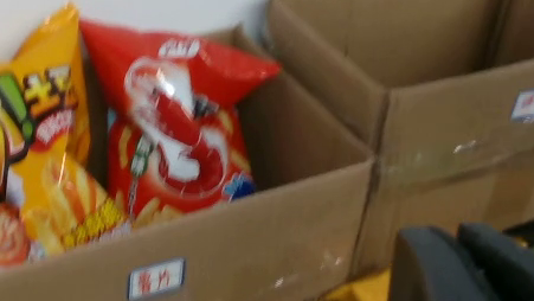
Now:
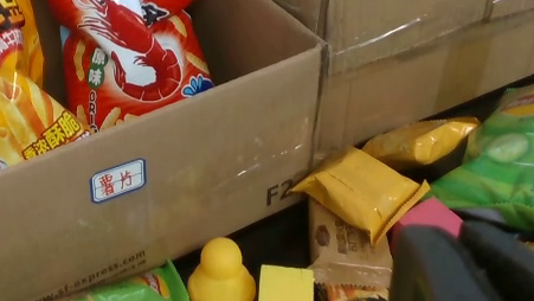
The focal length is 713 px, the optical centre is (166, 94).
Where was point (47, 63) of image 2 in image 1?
[93, 146]
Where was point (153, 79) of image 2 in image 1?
[196, 174]
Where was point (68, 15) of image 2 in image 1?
[119, 102]
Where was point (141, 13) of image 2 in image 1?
[191, 106]
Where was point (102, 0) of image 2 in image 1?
[154, 89]
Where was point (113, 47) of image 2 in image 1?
[159, 138]
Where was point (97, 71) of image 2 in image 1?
[141, 159]
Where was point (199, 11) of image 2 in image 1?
[247, 108]
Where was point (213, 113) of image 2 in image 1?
[259, 219]
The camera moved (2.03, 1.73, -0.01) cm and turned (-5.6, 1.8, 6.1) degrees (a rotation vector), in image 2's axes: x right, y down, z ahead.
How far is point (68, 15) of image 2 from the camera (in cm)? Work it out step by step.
In image 1: (119, 102)
Lens distortion: small
With the camera's turn undone = (119, 102) rotated by (5.6, -1.8, -6.1) degrees = (94, 38)
Disparity in x = 94 - 68 = 26 px
Pixels from centre = 94 - 166 = -72 px
Depth = (focal length * move right - pixels from centre * move ahead) / disparity = (713 * 2.03 - (-72) * (-0.01)) / 26 = (1447.39 - 0.72) / 26 = 1446.67 / 26 = 55.6 cm
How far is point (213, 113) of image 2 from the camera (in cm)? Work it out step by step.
In image 1: (259, 219)
Lens distortion: small
With the camera's turn undone = (259, 219) rotated by (5.6, -1.8, -6.1) degrees = (244, 139)
Disparity in x = 244 - 213 = 31 px
Pixels from centre = 244 - 166 = 78 px
Depth = (focal length * move right - pixels from centre * move ahead) / disparity = (713 * 2.03 - 78 * (-0.01)) / 31 = (1447.39 - (-0.78)) / 31 = 1448.17 / 31 = 46.7 cm
